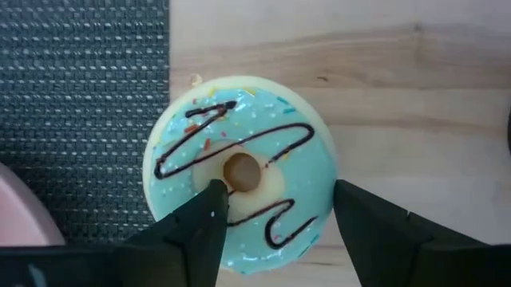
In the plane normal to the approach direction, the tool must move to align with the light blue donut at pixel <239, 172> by 0.7in left and 0.3in up.
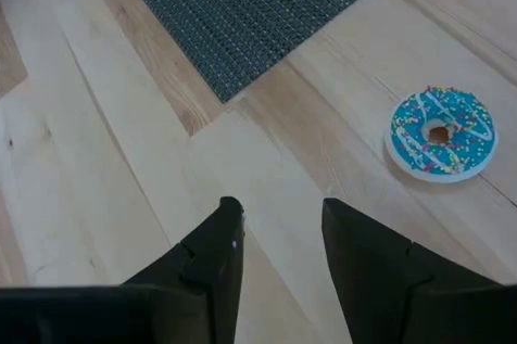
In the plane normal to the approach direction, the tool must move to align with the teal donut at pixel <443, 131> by 3.3in right and 0.1in up.
